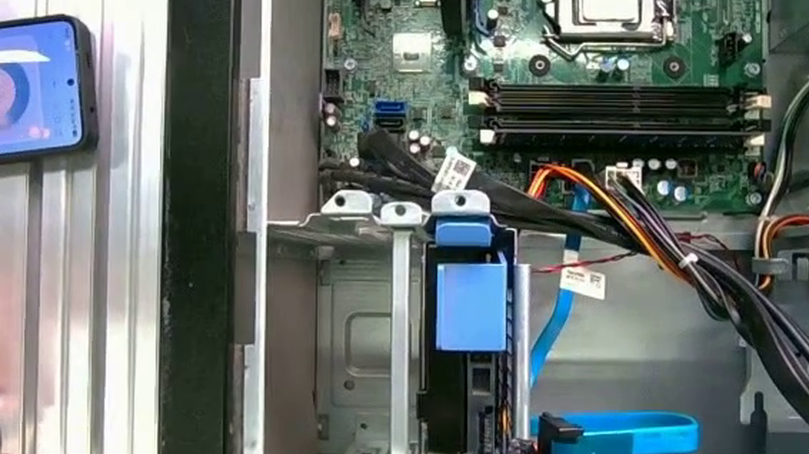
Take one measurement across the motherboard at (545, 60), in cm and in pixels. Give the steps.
True span ≈ 24.3 cm
Opposite edges: (325, 60), (763, 60)
Apparent span = 763 − 325 = 438 px
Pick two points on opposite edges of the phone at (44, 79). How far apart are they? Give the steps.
True span ≈ 7.7 cm
Opposite edges: (40, 18), (49, 152)
Apparent span = √((49 − 40)² + (152 − 18)²) = 134 px
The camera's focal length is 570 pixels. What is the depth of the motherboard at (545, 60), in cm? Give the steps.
Depth = focal length × true span / apparent span = 570 × 24.3 / 438 = 31.6 cm
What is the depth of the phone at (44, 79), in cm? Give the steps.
Depth = focal length × true span / apparent span = 570 × 7.7 / 134 = 32.8 cm
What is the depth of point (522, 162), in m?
0.308
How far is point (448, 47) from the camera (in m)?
0.312
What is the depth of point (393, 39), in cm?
31.2
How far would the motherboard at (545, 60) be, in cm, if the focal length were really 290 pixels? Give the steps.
Depth = focal length × true span / apparent span = 290 × 24.3 / 438 = 16.1 cm
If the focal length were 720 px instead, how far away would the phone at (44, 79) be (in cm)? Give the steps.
Depth = focal length × true span / apparent span = 720 × 7.7 / 134 = 41.4 cm
